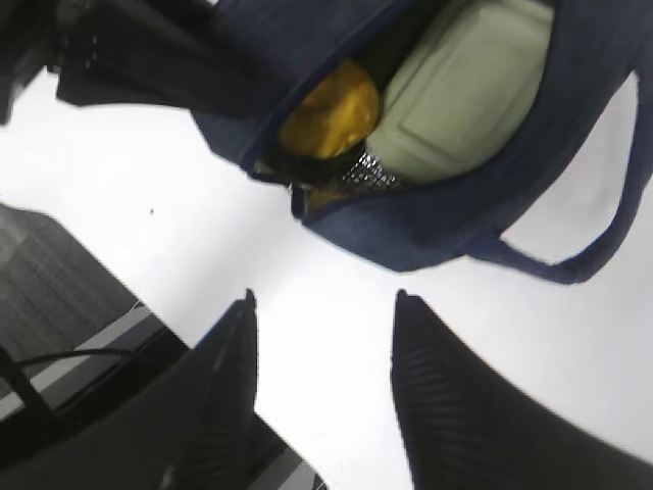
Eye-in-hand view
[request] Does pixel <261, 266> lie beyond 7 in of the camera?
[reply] yes
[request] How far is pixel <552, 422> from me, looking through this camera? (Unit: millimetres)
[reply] 72
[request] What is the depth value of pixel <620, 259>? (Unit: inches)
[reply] 14.6
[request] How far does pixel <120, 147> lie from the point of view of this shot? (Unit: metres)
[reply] 0.452
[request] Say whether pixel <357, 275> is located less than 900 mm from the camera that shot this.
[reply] yes
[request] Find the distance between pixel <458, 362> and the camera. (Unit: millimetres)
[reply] 88
